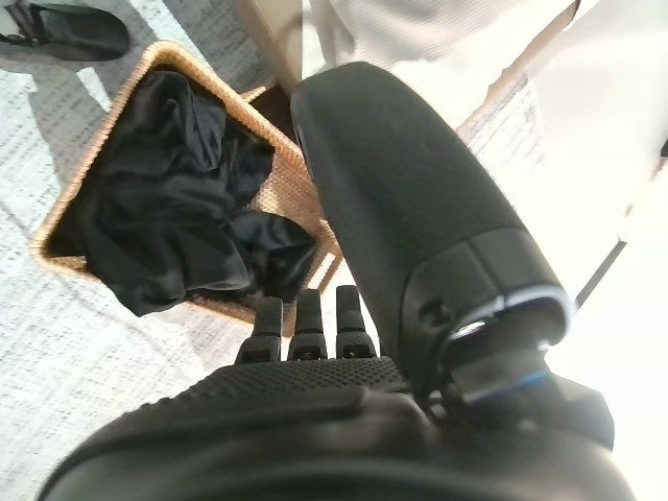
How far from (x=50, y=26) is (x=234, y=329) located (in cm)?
80.2

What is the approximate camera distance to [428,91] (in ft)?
1.593

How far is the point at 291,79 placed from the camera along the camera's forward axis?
22.65 inches

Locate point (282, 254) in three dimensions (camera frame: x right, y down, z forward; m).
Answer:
(-0.105, 0.019, 0.706)

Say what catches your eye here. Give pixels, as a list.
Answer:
- black garment (166, 197)

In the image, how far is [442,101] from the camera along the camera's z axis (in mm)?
506

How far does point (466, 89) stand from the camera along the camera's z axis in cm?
50.6

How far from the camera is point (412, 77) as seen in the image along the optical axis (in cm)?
46.9

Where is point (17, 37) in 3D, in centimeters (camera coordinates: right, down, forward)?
(-52.8, -35.3, 52.7)

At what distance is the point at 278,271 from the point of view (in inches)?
27.78

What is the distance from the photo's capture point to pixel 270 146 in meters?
0.604

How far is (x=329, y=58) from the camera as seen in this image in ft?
1.610
